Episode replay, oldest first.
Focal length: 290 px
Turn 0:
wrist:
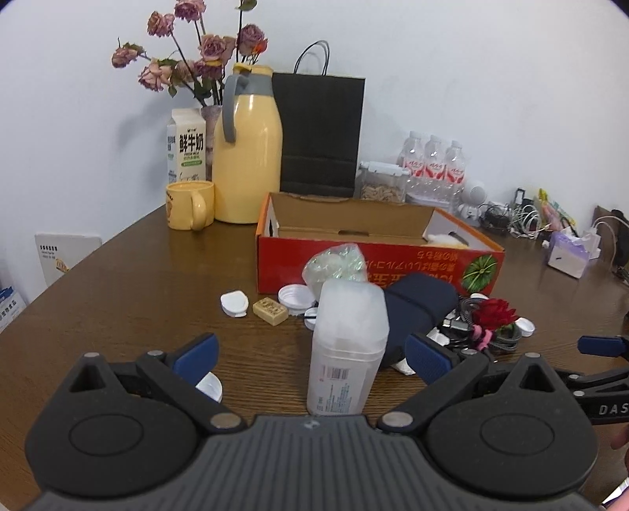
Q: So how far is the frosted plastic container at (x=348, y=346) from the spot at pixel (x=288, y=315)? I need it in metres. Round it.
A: 0.15 m
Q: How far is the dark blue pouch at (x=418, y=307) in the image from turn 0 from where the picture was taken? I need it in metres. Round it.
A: 0.26 m
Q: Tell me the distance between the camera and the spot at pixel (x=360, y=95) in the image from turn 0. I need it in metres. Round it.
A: 0.57 m
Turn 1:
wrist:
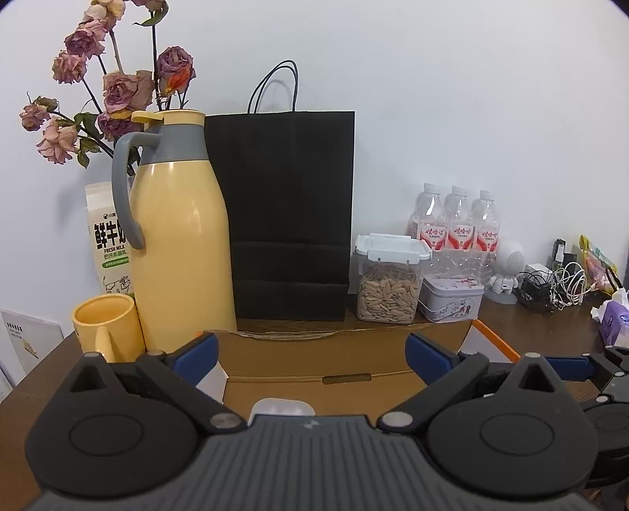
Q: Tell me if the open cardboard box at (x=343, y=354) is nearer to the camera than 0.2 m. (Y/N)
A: N
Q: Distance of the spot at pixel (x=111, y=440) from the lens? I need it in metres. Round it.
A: 0.04 m
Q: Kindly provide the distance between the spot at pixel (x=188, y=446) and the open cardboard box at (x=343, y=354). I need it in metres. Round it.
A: 0.29 m
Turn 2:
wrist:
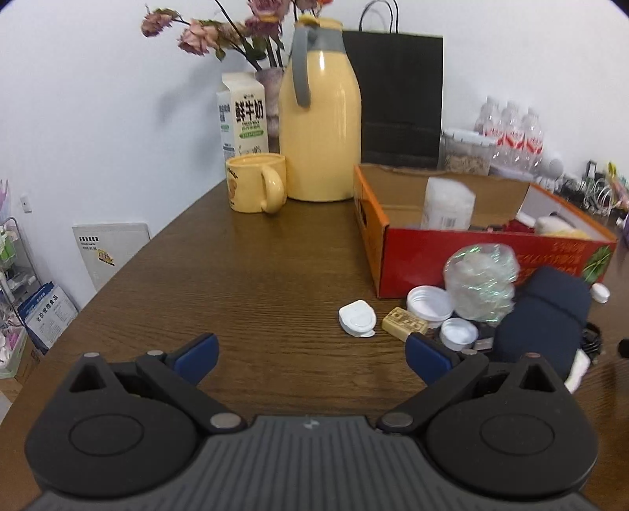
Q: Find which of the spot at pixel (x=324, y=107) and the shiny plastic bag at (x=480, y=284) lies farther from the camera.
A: The spot at pixel (x=324, y=107)
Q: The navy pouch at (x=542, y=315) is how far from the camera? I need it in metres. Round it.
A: 0.17 m
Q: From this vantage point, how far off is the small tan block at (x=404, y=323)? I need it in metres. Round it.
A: 0.21 m
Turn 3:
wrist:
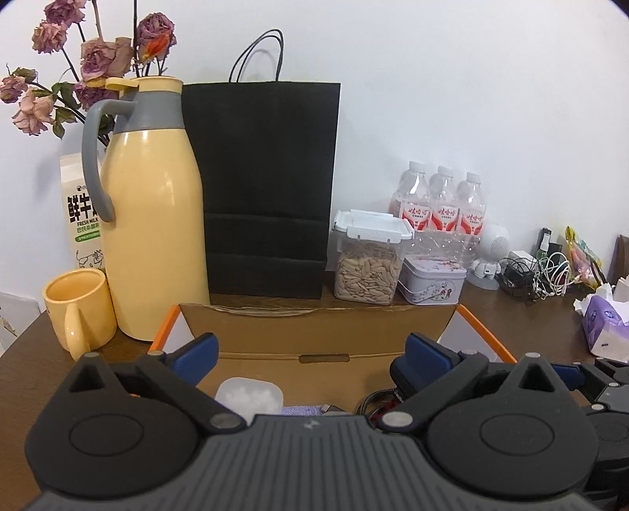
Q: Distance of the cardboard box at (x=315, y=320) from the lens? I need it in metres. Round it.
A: 0.31 m
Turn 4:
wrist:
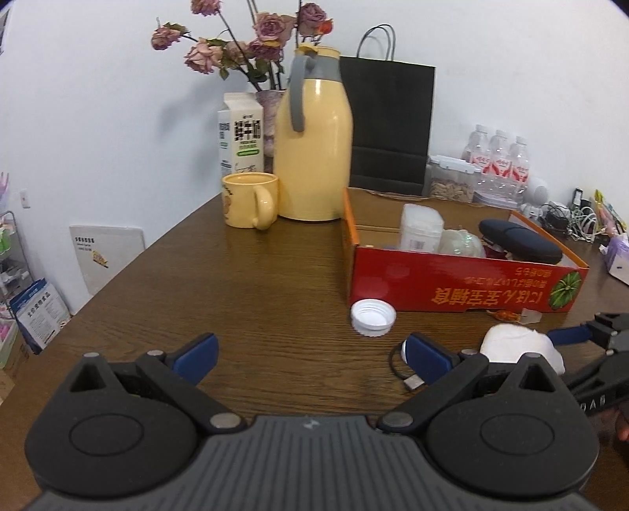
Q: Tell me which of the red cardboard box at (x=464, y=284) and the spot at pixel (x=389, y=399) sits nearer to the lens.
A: The spot at pixel (x=389, y=399)
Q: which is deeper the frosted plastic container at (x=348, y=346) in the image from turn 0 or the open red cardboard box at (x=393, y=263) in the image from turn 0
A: The open red cardboard box
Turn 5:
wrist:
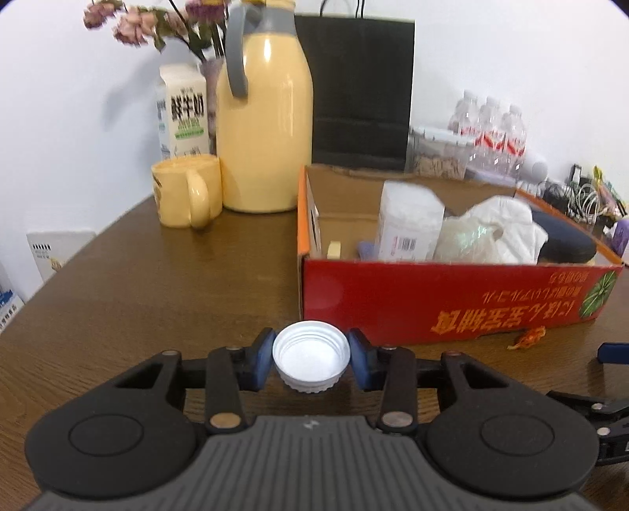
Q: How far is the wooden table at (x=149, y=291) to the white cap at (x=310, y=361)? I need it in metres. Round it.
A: 0.18 m
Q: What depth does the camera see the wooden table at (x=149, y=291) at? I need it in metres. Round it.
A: 0.24 m
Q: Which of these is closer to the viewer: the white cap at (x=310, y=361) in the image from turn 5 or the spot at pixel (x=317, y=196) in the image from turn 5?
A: The white cap at (x=310, y=361) in the image from turn 5
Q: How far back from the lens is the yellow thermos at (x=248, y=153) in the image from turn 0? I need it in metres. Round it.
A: 0.50 m
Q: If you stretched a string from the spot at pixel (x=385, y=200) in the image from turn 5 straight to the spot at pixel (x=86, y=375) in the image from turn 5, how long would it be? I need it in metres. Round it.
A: 0.25 m
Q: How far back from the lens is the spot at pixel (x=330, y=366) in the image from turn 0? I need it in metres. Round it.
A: 0.16 m
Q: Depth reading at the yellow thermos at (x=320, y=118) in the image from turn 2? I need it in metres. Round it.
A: 0.40 m
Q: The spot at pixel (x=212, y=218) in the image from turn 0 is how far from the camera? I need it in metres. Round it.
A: 0.54 m
